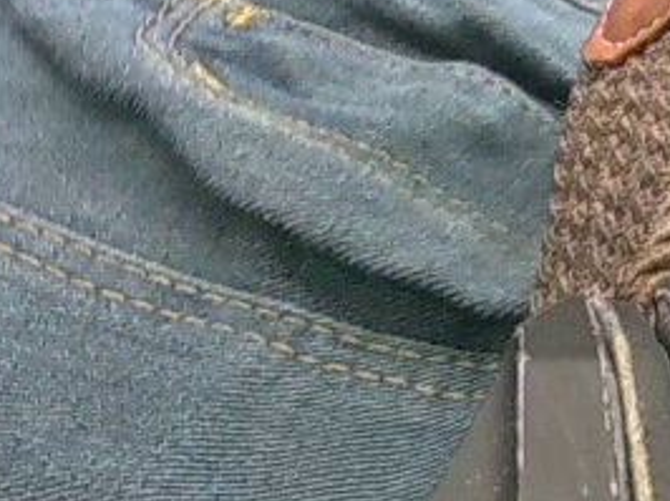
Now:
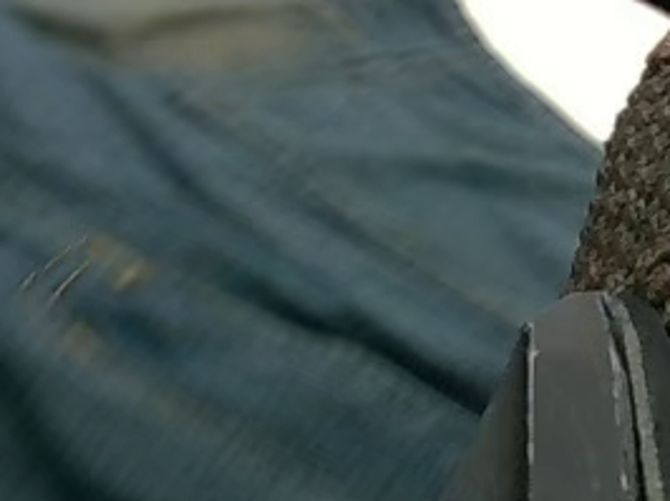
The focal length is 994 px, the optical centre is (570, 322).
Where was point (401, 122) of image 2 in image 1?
out of view
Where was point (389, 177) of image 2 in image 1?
out of view
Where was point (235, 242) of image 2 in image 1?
out of view
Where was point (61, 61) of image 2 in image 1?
out of view
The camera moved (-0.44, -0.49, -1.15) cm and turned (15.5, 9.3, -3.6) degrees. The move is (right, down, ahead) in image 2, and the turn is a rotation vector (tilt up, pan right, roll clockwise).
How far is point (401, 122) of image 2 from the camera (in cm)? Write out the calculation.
In image 1: out of view, so can't triangulate
Depth by eye: about 38.8 cm
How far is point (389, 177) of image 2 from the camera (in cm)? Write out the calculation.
In image 1: out of view, so can't triangulate
Depth by eye: about 34.0 cm
